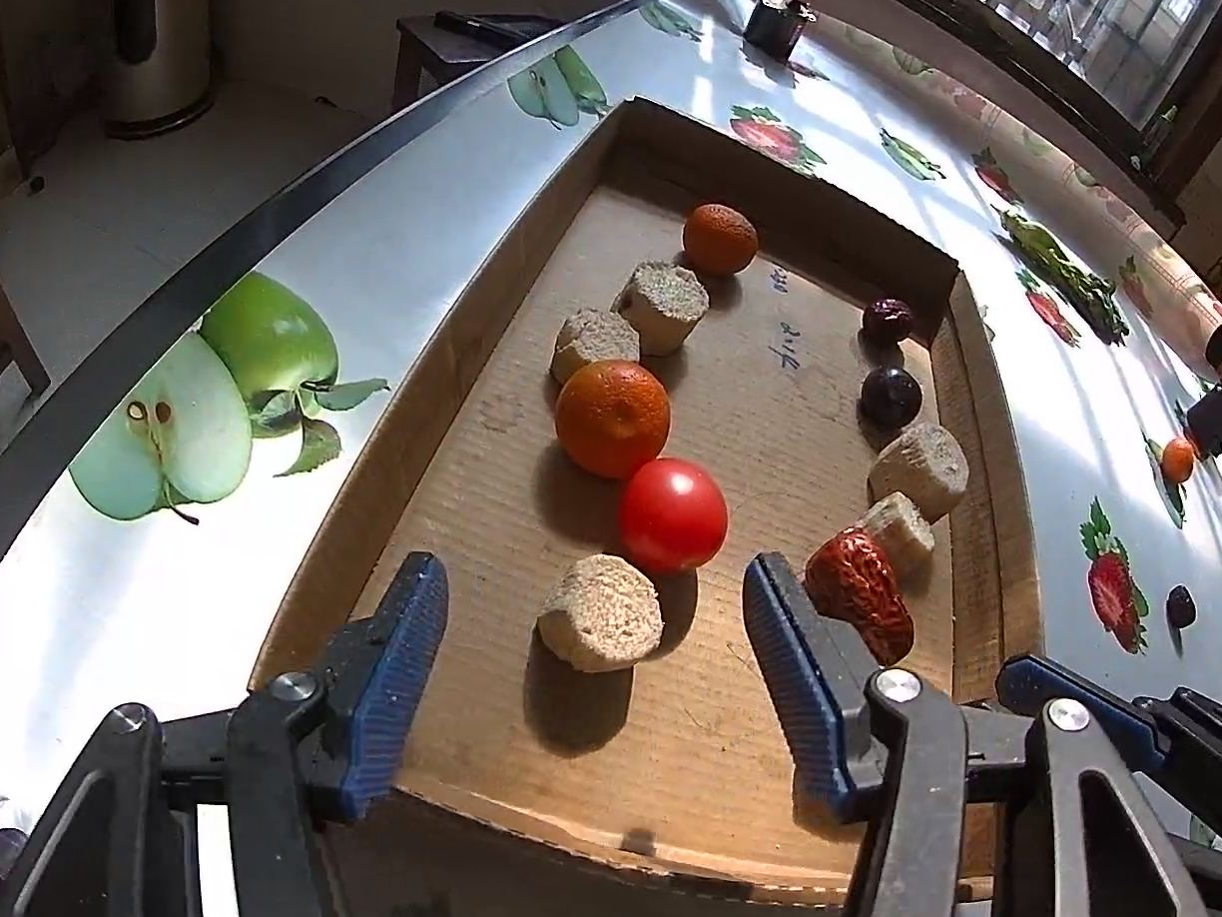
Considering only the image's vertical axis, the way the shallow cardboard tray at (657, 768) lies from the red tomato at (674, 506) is down.
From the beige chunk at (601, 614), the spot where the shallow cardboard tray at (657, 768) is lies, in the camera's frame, 1 centimetre to the right, 4 centimetres down and 0 centimetres back.
